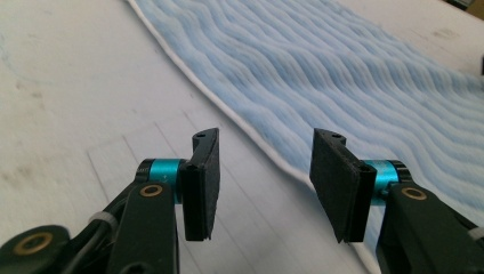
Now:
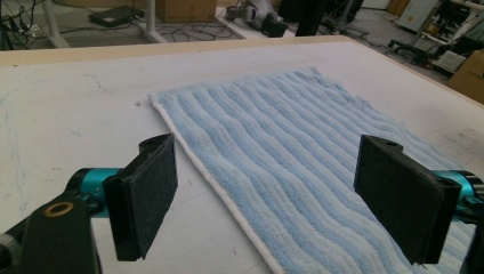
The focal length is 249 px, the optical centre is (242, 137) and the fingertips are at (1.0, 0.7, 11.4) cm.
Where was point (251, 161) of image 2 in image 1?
[216, 47]
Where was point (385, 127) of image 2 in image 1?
[359, 27]
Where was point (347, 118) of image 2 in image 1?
[320, 18]
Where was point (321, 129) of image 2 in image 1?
[290, 24]
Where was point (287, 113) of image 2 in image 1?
[256, 10]
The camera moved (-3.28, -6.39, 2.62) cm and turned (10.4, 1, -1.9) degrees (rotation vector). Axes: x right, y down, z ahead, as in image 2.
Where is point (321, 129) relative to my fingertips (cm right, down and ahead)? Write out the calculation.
Same point in image 1: (290, 24)
Lens distortion: small
Without the rotation = (290, 24) rotated by (-10.4, -1, 1.9) degrees = (285, 77)
Shift in y = 77 − 129 = -52 px
Pixels from centre = 77 − 137 = -60 px
Depth = (focal length × move down − pixels from centre × move ahead) / shift = (249 × (-6.39) − (-60) × 2.62) / (-52) = (-1591.11 − (-157.2)) / (-52) = -1433.91 / (-52) = 27.6 cm
Right of the camera = (x − centre x) × depth / focal length = (321 − 242) × 27.6 / 249 = 8.8 cm
Down from the camera = (y − centre y) × depth / focal length = (129 − 137) × 27.6 / 249 = -0.9 cm
Offset = (right, down, depth) − fingertips = (8.8, -0.9, 27.6) − (1.0, 0.7, 11.4) = (7.8, -1.6, 16.2) cm
If I closed now, would that point be between the fingertips? no
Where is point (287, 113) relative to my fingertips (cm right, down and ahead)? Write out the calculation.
Same point in image 1: (256, 10)
Lens distortion: small
Without the rotation = (256, 10) rotated by (-10.4, -1, 1.9) degrees = (254, 63)
Shift in y = 63 − 113 = -50 px
Pixels from centre = 63 − 137 = -74 px
Depth = (focal length × move down − pixels from centre × move ahead) / shift = (249 × (-6.39) − (-74) × 2.62) / (-50) = (-1591.11 − (-193.88)) / (-50) = -1397.23 / (-50) = 27.9 cm
Right of the camera = (x − centre x) × depth / focal length = (287 − 242) × 27.9 / 249 = 5.0 cm
Down from the camera = (y − centre y) × depth / focal length = (113 − 137) × 27.9 / 249 = -2.7 cm
Offset = (right, down, depth) − fingertips = (5.0, -2.7, 27.9) − (1.0, 0.7, 11.4) = (4.0, -3.4, 16.5) cm
If I closed now, would that point be between the fingertips? no
